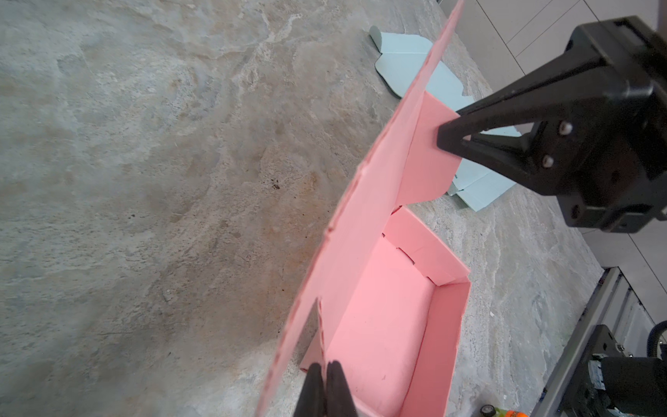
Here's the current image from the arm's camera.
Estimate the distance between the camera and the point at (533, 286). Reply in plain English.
Roughly 39.1 cm from the viewpoint.
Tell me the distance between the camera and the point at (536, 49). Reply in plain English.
About 60.2 cm.
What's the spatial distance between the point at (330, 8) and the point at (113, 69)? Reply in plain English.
Best guess: 32.7 cm.
